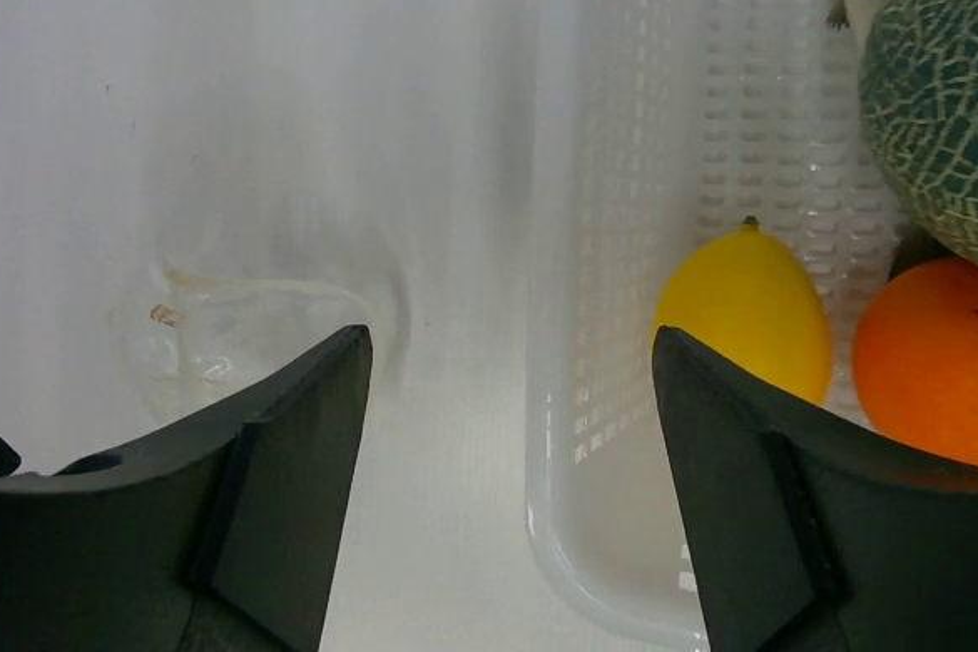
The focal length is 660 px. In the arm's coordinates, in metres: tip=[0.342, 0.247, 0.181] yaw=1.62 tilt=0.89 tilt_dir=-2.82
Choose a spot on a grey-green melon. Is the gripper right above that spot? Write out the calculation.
Grey-green melon: at (953, 54)
Where the gripper would land: (578, 310)
Gap right in the image ≈ 0.101 m
Gap up in the image ≈ 0.068 m
Image right, in the arm's axes = (cos(yaw), sin(yaw)) = (cos(1.62), sin(1.62)) = (-0.049, 0.999)
Image up, in the arm's axes = (-sin(yaw), cos(yaw)) = (-0.999, -0.049)
Move = gap right * image right + gap up * image up = 0.101 * (-0.049, 0.999) + 0.068 * (-0.999, -0.049) = (-0.073, 0.098) m
New position = tip + move = (0.342, 0.247) + (-0.073, 0.098) = (0.269, 0.345) m
Distance to move = sqrt((-0.073)^2 + 0.098^2) = 0.122 m
Lined up (within 0.02 m)? 0.122 >= 0.02, so no
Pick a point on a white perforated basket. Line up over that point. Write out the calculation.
White perforated basket: at (697, 92)
Where the gripper would land: (578, 310)
Gap right in the image ≈ 0.034 m
Gap up in the image ≈ 0.088 m
Image right, in the arm's axes = (cos(yaw), sin(yaw)) = (cos(1.62), sin(1.62)) = (-0.049, 0.999)
Image up, in the arm's axes = (-sin(yaw), cos(yaw)) = (-0.999, -0.049)
Move = gap right * image right + gap up * image up = 0.034 * (-0.049, 0.999) + 0.088 * (-0.999, -0.049) = (-0.090, 0.030) m
New position = tip + move = (0.342, 0.247) + (-0.090, 0.030) = (0.252, 0.277) m
Distance to move = sqrt((-0.090)^2 + 0.030^2) = 0.095 m
Lined up before moving (within 0.02 m)? 0.095 >= 0.02, so no
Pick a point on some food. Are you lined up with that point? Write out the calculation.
Food: at (950, 341)
Where the gripper would land: (578, 310)
Gap right in the image ≈ 0.117 m
Gap up in the image ≈ -0.011 m
Image right, in the arm's axes = (cos(yaw), sin(yaw)) = (cos(1.62), sin(1.62)) = (-0.049, 0.999)
Image up, in the arm's axes = (-sin(yaw), cos(yaw)) = (-0.999, -0.049)
Move = gap right * image right + gap up * image up = 0.117 * (-0.049, 0.999) + (-0.011) * (-0.999, -0.049) = (0.005, 0.117) m
New position = tip + move = (0.342, 0.247) + (0.005, 0.117) = (0.347, 0.364) m
Distance to move = sqrt(0.005^2 + 0.117^2) = 0.117 m
Lined up (within 0.02 m)? 0.117 >= 0.02, so no
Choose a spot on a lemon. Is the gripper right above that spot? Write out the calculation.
Lemon: at (741, 293)
Where the gripper would land: (578, 310)
Gap right in the image ≈ 0.052 m
Gap up in the image ≈ 0.003 m
Image right, in the arm's axes = (cos(yaw), sin(yaw)) = (cos(1.62), sin(1.62)) = (-0.049, 0.999)
Image up, in the arm's axes = (-sin(yaw), cos(yaw)) = (-0.999, -0.049)
Move = gap right * image right + gap up * image up = 0.052 * (-0.049, 0.999) + 0.003 * (-0.999, -0.049) = (-0.006, 0.052) m
New position = tip + move = (0.342, 0.247) + (-0.006, 0.052) = (0.336, 0.299) m
Distance to move = sqrt((-0.006)^2 + 0.052^2) = 0.052 m
Lined up (within 0.02 m)? 0.052 >= 0.02, so no
